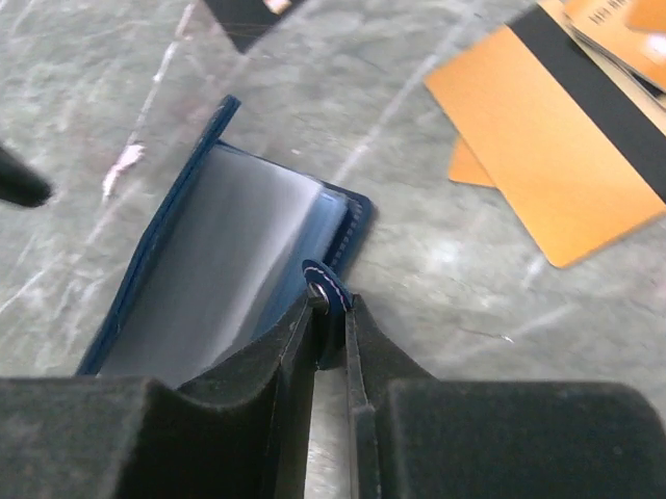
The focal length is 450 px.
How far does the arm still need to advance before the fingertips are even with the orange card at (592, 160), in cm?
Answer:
3 cm
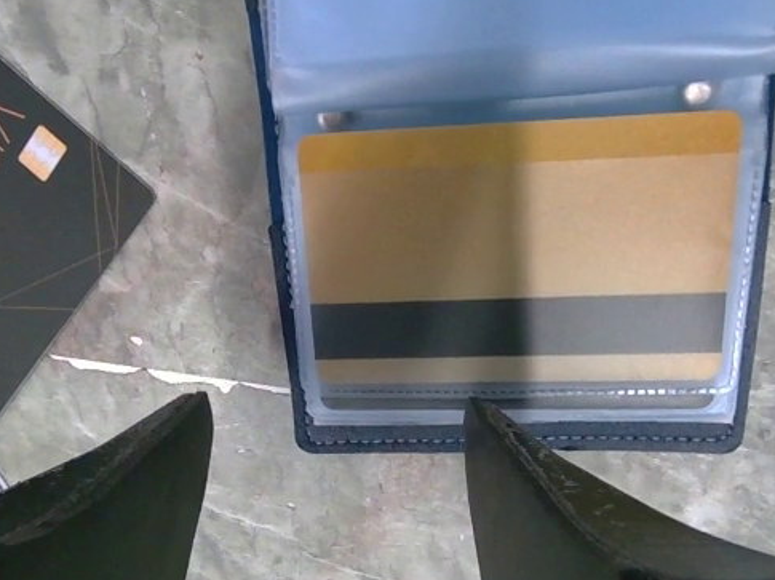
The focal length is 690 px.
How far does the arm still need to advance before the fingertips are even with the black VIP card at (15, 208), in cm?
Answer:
5 cm
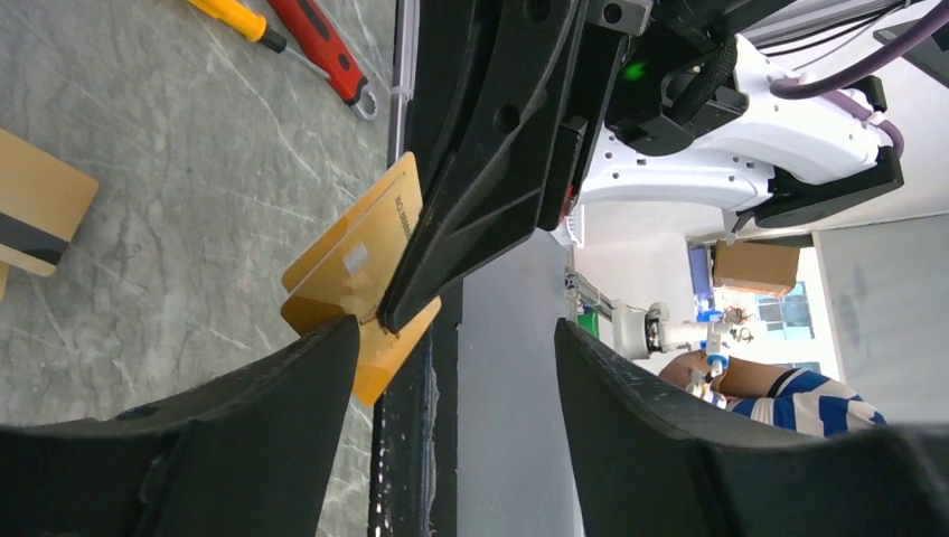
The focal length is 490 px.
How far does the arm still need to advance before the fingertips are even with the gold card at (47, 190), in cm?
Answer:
8 cm
